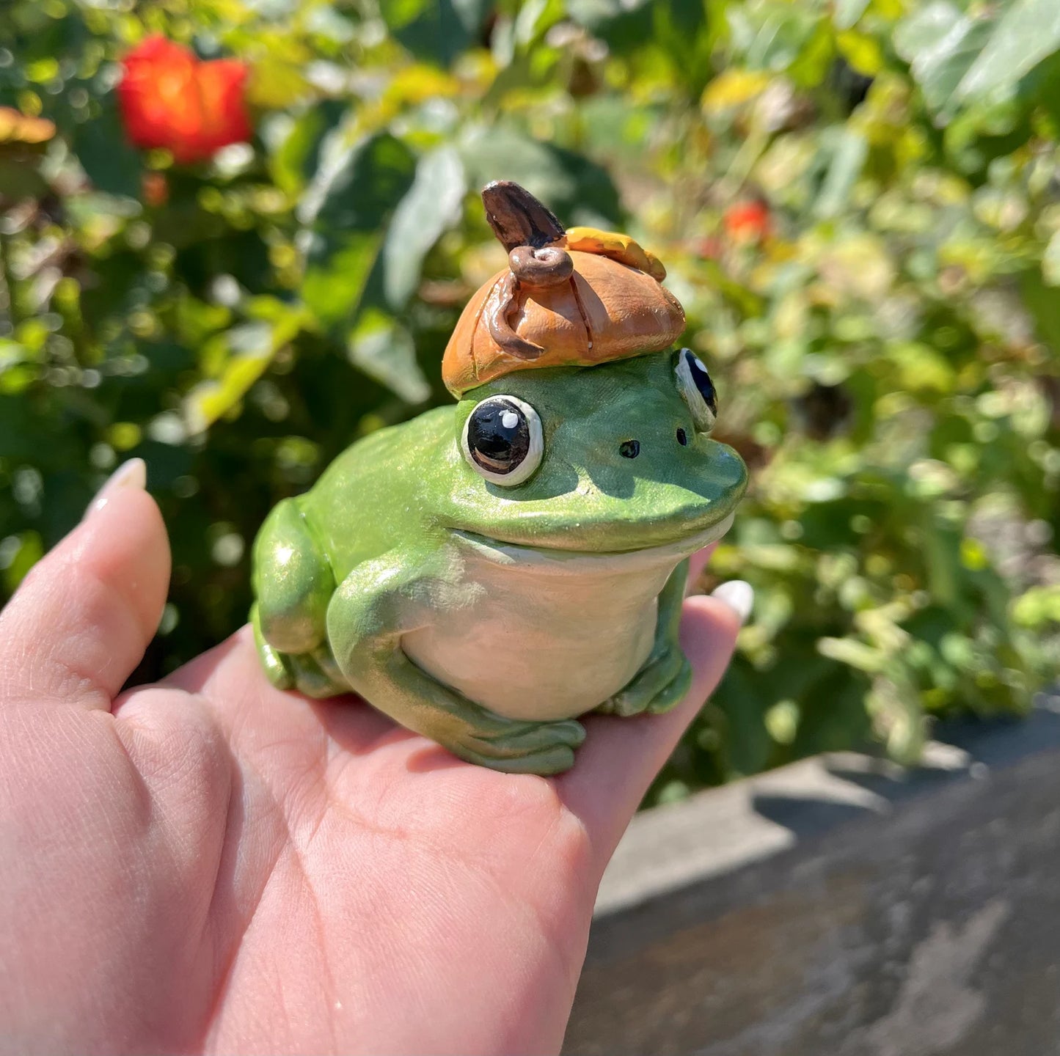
Would the frog figurine at <513, 516> go between two walls 1 in apart?
Answer: No.
Along whichever side is longest, how long is the frog figurine at <513, 516> in inches?
Answer: 3.6 in.
To pick up the pumpkin hat at <559, 299>, how wide is it across in inches?
Answer: 1.3 in.
Estimate the distance from the camera to the pumpkin hat at <559, 299>. Give it in inches.
Answer: 9.0 in.
